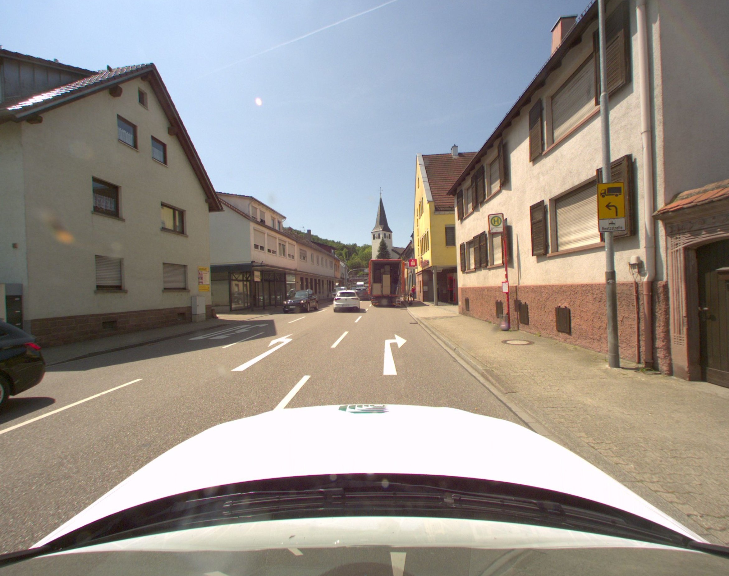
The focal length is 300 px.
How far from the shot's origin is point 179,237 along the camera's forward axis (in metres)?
15.4

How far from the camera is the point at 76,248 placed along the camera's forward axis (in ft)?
34.1

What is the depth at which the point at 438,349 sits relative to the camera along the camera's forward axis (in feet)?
25.4

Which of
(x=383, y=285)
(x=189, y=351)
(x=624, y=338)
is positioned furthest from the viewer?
(x=383, y=285)

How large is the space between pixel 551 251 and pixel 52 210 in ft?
50.0

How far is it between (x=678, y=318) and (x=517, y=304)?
4.94 metres

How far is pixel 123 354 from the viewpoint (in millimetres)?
8748

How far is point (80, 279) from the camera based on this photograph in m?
10.5

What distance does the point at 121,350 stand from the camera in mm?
9430

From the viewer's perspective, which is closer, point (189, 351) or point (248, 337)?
point (189, 351)

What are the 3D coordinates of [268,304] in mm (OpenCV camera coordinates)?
(-9661, 1665, 29972)

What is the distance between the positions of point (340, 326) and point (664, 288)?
379 inches

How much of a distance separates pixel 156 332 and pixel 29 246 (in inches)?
195

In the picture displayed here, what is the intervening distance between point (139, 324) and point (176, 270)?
354 cm

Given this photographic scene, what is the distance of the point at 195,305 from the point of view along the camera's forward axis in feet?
52.6

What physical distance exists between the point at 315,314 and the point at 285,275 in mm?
12621

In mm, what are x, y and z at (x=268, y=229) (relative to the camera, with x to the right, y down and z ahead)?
(-8299, -4928, 25686)

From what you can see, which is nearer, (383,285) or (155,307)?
(155,307)

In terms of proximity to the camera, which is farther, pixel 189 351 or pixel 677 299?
pixel 189 351

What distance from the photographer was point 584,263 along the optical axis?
6632mm

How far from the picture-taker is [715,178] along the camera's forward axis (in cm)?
478

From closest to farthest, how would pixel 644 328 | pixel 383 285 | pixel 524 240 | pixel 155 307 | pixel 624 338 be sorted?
pixel 644 328
pixel 624 338
pixel 524 240
pixel 155 307
pixel 383 285

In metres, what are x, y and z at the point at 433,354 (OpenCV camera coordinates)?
(1.62, 1.55, 7.10)
